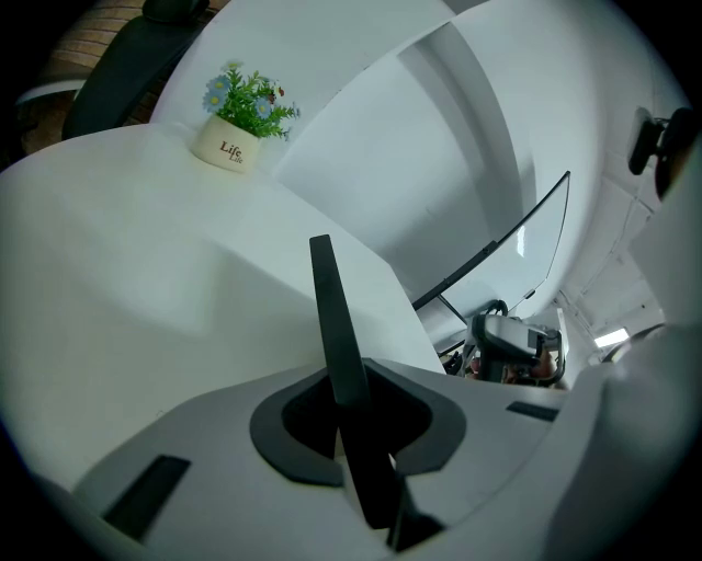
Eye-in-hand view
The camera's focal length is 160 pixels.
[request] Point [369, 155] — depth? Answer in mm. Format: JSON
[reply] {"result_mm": 504}
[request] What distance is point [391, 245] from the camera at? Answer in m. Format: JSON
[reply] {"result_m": 0.804}
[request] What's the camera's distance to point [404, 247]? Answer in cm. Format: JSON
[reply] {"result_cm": 82.2}
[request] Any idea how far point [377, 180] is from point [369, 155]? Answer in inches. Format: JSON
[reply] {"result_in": 4.0}
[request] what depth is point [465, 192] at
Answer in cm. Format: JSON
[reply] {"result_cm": 65.8}
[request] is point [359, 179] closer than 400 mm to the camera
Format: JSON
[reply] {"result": false}
